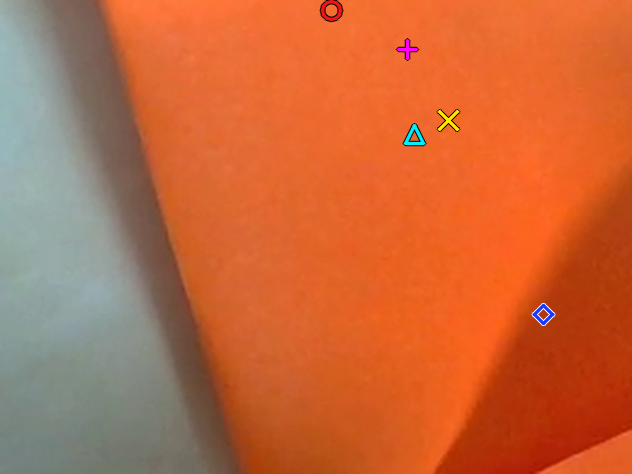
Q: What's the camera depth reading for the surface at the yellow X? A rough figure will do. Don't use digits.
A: ten centimetres
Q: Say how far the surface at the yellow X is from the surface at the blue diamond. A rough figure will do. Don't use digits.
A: two centimetres
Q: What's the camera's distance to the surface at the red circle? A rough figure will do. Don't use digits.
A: nine centimetres
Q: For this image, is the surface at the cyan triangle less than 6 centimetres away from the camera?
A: no
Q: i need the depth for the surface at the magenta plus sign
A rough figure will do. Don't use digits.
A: nine centimetres
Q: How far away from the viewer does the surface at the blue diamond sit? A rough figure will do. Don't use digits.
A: ten centimetres
